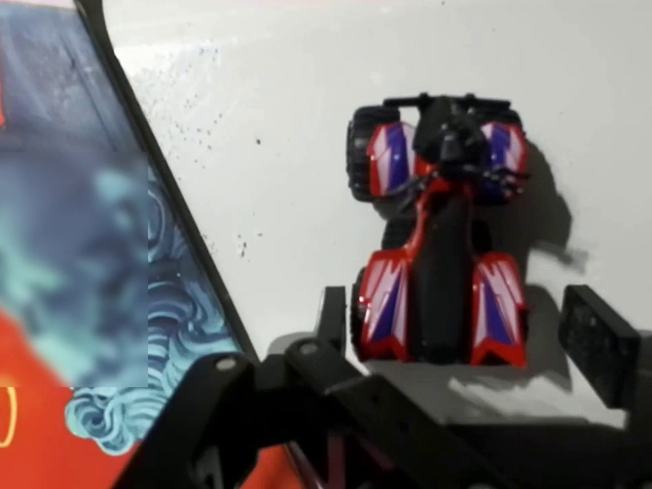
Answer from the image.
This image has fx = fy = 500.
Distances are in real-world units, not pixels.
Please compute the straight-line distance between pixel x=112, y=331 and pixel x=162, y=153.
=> 6.7 centimeters
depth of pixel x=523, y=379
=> 16.9 centimeters
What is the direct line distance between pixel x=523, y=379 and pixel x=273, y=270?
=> 9.7 centimeters
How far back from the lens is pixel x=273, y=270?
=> 18.4 centimeters
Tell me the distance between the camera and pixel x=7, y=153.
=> 18.5 centimeters
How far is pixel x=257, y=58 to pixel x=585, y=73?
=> 11.6 centimeters
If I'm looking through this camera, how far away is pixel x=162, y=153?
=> 18.7 centimeters
